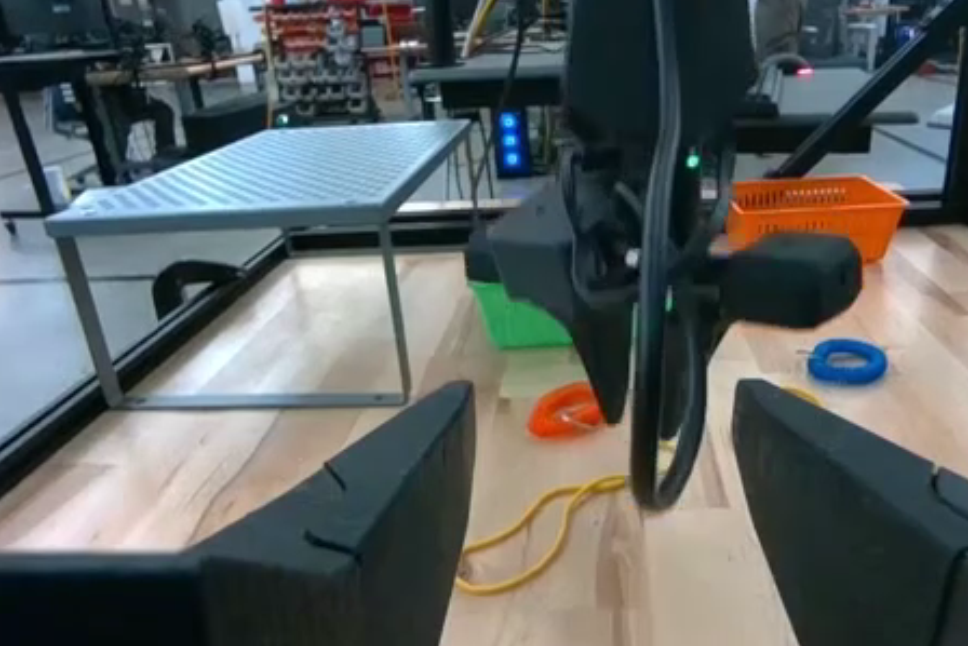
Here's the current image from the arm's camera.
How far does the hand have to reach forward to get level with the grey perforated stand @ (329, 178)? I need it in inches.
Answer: 14.7 inches
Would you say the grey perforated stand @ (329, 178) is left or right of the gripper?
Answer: left
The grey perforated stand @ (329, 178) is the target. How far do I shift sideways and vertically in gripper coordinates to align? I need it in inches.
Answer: 6.2 inches to the left; 1.5 inches down
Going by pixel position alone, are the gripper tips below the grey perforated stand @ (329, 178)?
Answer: yes
